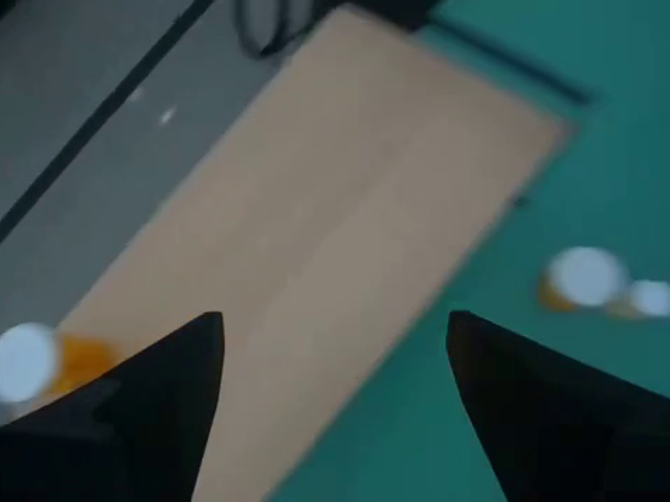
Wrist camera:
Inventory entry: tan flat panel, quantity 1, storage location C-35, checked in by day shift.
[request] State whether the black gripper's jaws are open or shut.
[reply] Open
[request] Guess how far the orange bottle near (30, 361) is from the lens. Use millimetres. Roughly is fine.
[reply] 248 millimeters.
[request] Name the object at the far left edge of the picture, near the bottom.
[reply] It is an orange bottle with a white cap.
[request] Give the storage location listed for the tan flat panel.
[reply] The tan flat panel's storage location is C-35.
[request] Give the 3D distance separating the orange bottle near (30, 361) and point (282, 99). Use millimetres. Roughly is fine.
[reply] Approximately 247 millimeters.
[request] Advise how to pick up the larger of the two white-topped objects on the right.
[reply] Grip its sides gently, without squeezing hard.
